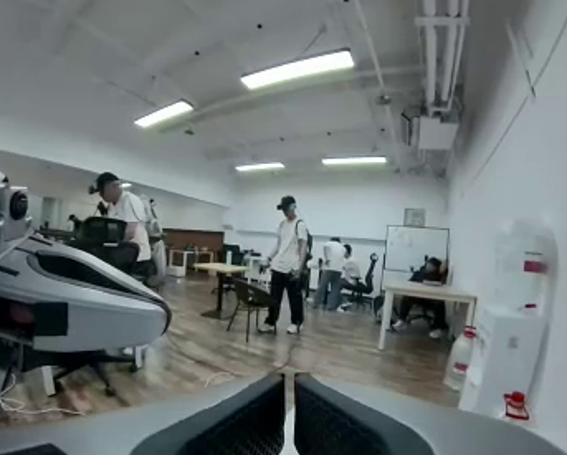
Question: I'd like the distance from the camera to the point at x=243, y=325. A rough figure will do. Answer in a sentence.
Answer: The point at x=243, y=325 lies at roughly 298cm from the camera.

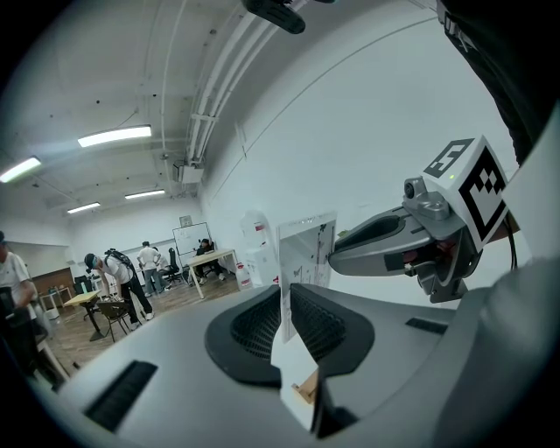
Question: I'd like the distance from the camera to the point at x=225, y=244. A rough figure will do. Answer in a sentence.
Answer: The point at x=225, y=244 lies at roughly 295cm from the camera.

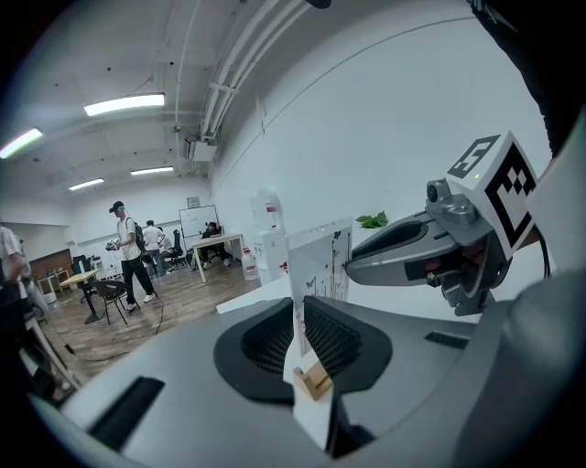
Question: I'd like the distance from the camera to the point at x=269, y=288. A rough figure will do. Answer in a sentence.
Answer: The point at x=269, y=288 lies at roughly 44cm from the camera.

